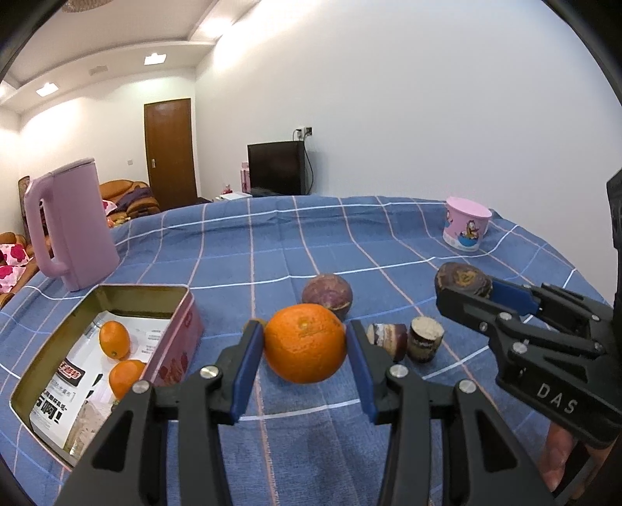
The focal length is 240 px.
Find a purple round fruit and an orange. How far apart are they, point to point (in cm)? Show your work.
Purple round fruit: at (329, 290), depth ~ 21.8 cm
Orange: at (305, 338), depth ~ 11.1 cm
Offset in the image plane ~ 2.5 cm
Depth offset = 21.8 - 11.1 = 10.7 cm
Straight-line distance = sqrt(offset in the image plane**2 + depth offset**2) = sqrt(2.5**2 + 10.7**2) = 11.0 cm
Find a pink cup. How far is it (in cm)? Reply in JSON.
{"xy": [467, 216], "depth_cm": 35.7}
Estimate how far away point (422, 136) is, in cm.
96.6
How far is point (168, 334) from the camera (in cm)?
15.7
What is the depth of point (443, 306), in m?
0.122
